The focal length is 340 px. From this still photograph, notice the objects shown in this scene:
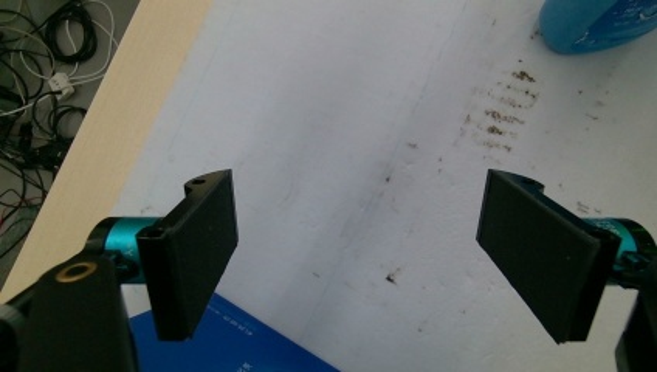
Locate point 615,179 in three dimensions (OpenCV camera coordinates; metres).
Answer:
(0.201, -0.005, 0.233)

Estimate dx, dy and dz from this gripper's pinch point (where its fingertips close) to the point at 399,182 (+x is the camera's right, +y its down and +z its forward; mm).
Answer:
(45, -10, 146)

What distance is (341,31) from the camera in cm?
27.6

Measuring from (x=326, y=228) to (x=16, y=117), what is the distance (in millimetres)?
1422

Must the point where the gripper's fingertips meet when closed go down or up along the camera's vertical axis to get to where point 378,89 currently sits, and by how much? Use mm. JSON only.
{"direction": "up", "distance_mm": 84}

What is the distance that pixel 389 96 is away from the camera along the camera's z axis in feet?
0.870

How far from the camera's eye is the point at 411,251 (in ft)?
0.836

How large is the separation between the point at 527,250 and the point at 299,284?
206mm

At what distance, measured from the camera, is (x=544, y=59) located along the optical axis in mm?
246

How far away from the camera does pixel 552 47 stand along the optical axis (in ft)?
0.787

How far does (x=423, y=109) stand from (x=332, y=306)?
169mm

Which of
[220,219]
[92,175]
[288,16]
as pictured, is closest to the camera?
[220,219]

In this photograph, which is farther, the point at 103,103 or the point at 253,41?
the point at 103,103

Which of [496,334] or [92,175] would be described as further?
[92,175]

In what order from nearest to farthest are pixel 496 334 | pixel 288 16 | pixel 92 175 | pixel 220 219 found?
pixel 220 219
pixel 496 334
pixel 288 16
pixel 92 175

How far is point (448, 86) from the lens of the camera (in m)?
0.258

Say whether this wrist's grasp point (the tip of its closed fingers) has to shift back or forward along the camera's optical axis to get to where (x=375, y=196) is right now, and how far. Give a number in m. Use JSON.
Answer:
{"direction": "forward", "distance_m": 0.149}

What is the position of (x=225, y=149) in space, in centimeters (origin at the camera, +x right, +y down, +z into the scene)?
(-8.8, -3.1, 28.8)

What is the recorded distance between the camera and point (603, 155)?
235 millimetres

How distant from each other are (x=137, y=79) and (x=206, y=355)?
27.1cm

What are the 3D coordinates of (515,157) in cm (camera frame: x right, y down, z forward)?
(13.7, -2.1, 24.6)

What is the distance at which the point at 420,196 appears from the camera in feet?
0.841

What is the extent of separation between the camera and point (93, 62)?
1149mm

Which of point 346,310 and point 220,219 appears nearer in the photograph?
point 220,219

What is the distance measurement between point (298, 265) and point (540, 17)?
25.8 centimetres

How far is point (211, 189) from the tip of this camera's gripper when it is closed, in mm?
47

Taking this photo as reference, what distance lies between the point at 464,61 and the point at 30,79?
1.506 meters
